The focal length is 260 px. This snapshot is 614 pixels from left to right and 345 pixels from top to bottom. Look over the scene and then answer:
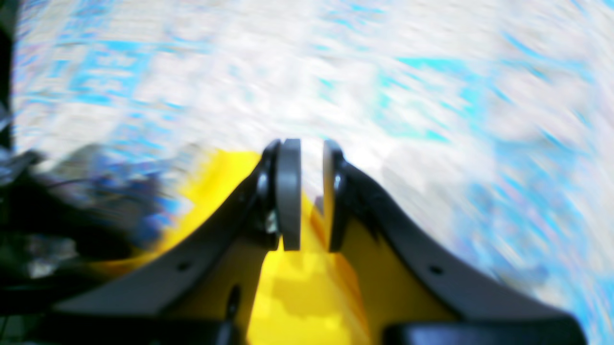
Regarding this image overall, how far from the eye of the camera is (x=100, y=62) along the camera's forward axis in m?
0.291

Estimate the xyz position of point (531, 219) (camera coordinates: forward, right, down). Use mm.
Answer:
(179, 154, 32)

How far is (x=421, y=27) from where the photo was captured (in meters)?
0.226

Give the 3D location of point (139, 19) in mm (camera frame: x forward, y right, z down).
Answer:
(295, -190, -174)

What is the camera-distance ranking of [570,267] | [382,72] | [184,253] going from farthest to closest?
[382,72]
[570,267]
[184,253]

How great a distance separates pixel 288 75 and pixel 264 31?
57mm

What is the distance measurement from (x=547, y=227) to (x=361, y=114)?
0.499 ft

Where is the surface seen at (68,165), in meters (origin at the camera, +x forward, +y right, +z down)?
(0.269, -0.247, -0.008)

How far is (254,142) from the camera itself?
0.231 meters

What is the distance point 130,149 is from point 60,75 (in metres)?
0.148

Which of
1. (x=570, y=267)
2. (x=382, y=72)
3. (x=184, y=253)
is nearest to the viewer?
(x=184, y=253)

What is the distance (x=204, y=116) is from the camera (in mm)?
248

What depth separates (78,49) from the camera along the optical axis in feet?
0.996

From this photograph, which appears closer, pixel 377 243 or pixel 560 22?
pixel 377 243

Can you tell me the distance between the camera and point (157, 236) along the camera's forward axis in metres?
0.232

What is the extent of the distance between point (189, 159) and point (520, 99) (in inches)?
10.88

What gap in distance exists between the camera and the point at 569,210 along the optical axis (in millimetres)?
175

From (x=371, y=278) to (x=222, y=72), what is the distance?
244 mm

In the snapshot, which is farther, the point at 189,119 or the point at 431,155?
the point at 189,119

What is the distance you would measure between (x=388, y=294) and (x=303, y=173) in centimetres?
15.9

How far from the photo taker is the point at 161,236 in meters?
0.231

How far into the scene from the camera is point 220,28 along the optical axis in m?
0.270
